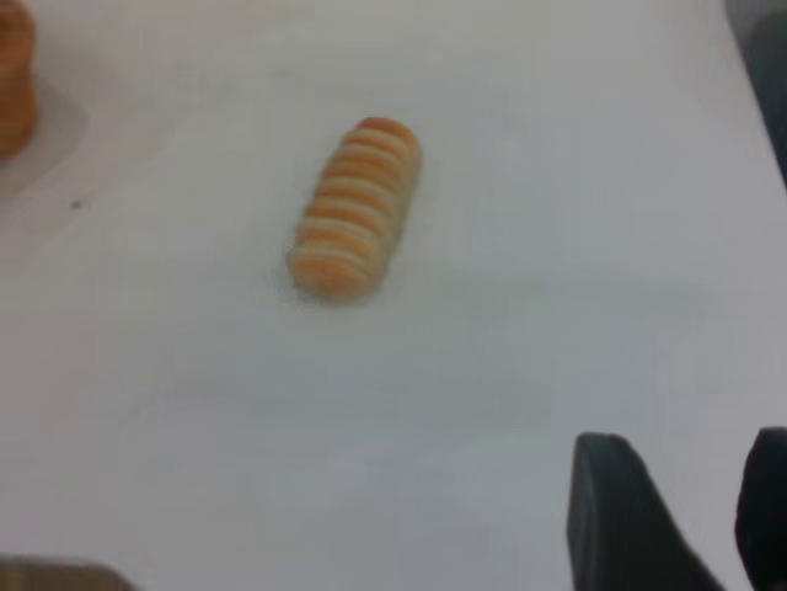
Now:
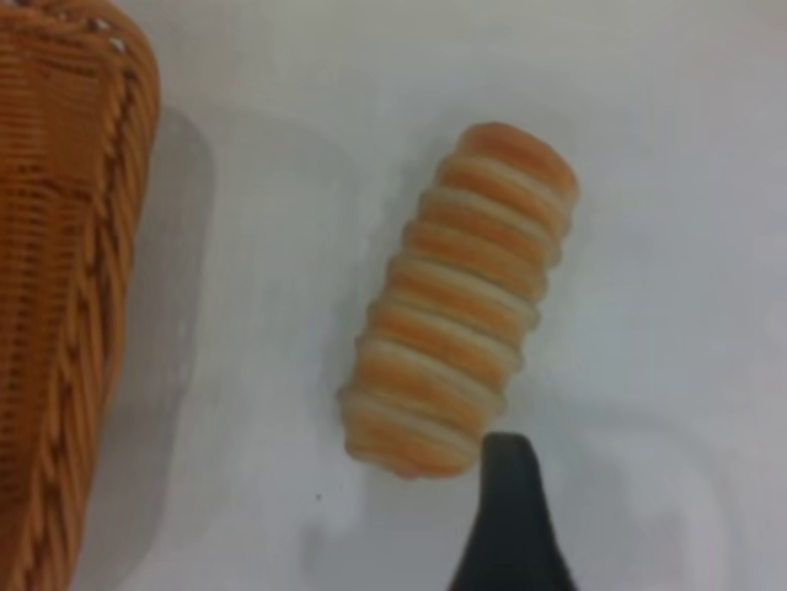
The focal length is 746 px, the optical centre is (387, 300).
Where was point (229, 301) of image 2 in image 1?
[225, 231]
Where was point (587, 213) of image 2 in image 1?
[442, 173]
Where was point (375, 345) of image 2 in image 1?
[308, 223]
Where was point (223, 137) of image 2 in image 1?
[220, 152]
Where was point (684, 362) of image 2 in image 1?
[509, 243]
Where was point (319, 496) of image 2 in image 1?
[283, 327]
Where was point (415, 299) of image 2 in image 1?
[330, 197]
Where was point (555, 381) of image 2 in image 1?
[428, 258]
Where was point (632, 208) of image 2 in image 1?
[469, 169]
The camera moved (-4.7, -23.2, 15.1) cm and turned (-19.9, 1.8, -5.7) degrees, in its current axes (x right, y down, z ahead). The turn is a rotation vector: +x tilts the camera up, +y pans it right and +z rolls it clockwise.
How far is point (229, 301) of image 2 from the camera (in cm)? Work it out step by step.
In image 1: (225, 231)
Lens distortion: small
Without the rotation = (225, 231) rotated by (19.9, -1.8, 5.7) degrees = (204, -72)
Disparity in y = -72 - 301 = -373 px
Pixels from centre = -72 - 300 = -372 px
Depth = (focal length * move down - pixels from centre * move ahead) / disparity = (746 * (-23.2) - (-372) * 15.1) / (-373) = (-17307.2 - (-5617.2)) / (-373) = -11690 / (-373) = 31.3 cm
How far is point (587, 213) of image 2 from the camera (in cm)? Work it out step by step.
In image 1: (442, 173)
Lens distortion: small
Without the rotation = (442, 173) rotated by (19.9, -1.8, 5.7) degrees = (452, -116)
Disparity in y = -116 - 213 = -329 px
Pixels from centre = -116 - 300 = -416 px
Depth = (focal length * move down - pixels from centre * move ahead) / disparity = (746 * (-23.2) - (-416) * 15.1) / (-329) = (-17307.2 - (-6281.6)) / (-329) = -11025.6 / (-329) = 33.5 cm
